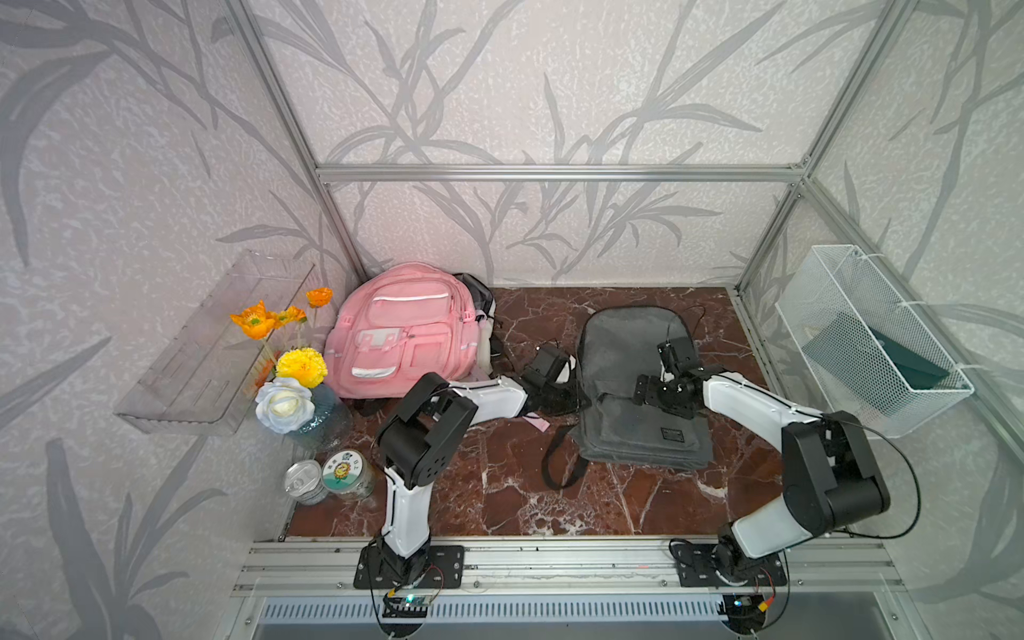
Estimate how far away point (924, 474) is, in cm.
69.4
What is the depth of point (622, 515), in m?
0.814
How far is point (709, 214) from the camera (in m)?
1.083
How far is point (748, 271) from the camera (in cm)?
120.5
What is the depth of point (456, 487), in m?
0.849
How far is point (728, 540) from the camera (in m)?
0.673
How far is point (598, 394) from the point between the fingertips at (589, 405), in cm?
3.8
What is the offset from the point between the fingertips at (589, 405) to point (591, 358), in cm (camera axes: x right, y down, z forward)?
1.6, -10.5, 8.3
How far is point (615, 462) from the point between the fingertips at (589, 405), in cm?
13.7
